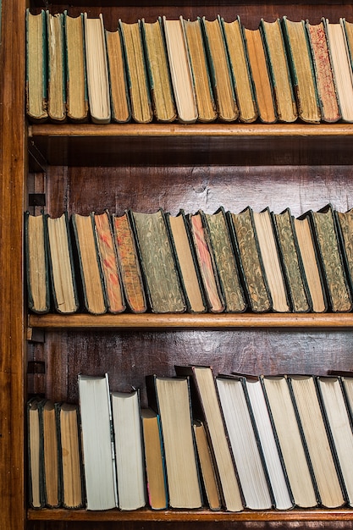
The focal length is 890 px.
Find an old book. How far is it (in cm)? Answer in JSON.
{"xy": [214, 430], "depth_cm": 145.0}
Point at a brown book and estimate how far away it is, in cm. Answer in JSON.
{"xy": [75, 69], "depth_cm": 150.3}
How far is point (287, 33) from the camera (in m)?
1.526
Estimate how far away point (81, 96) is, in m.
1.490
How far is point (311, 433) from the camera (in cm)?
146.4
